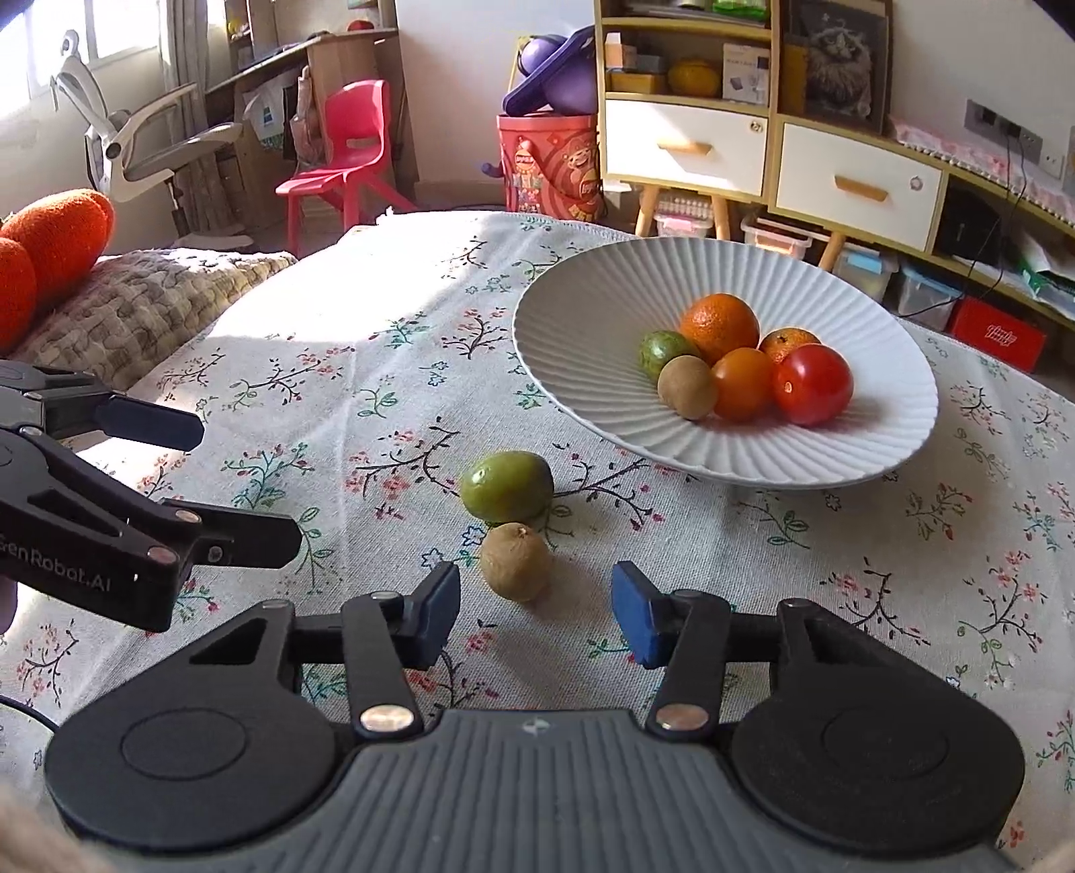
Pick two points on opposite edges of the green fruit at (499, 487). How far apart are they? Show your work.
Real size ~ 3.5 cm
Edges: (460, 491), (553, 482)
Size in pixels = sqrt((553 - 460)**2 + (491 - 482)**2) = 93 px
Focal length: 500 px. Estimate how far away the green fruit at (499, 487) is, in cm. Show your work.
Distance from the camera = focal length * real size / size in pixels = 500 * 3.5 / 93 = 18.8 cm
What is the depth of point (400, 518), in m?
0.198
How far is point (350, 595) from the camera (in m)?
0.172
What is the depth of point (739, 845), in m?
0.034
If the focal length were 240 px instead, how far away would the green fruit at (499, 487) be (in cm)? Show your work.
Distance from the camera = focal length * real size / size in pixels = 240 * 3.5 / 93 = 9.0 cm
